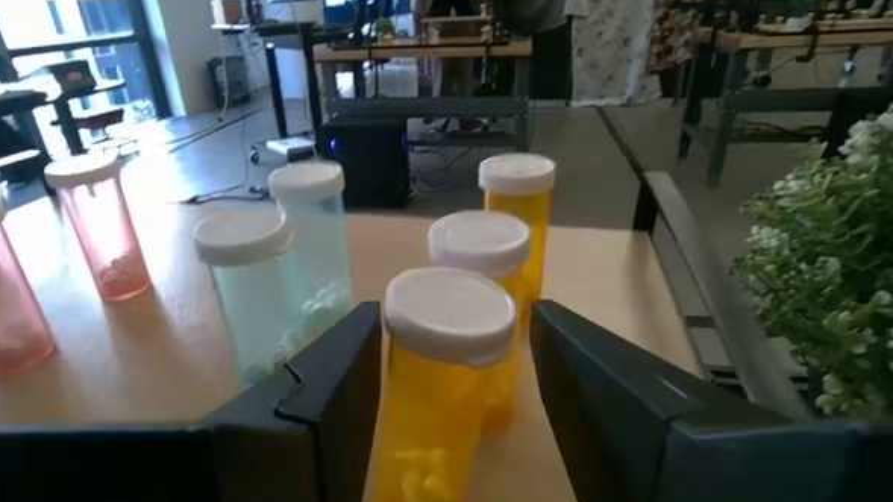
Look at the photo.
Q: Is it untrue that the white cap @ column 449, row 310 is not left of the bottle @ column 82, row 175?
A: no
Q: To centre the bottle @ column 82, row 175 in view, should the wrist camera pan right or left?
A: left
Q: Which of the bottle @ column 82, row 175 or the white cap @ column 449, row 310 could the wrist camera touch with a shorter straight move?
A: the white cap
